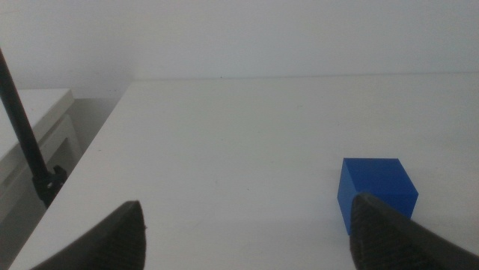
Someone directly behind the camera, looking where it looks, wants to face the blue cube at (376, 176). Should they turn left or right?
right
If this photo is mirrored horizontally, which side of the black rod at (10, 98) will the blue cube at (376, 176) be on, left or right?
left
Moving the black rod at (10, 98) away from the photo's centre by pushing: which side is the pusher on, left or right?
right
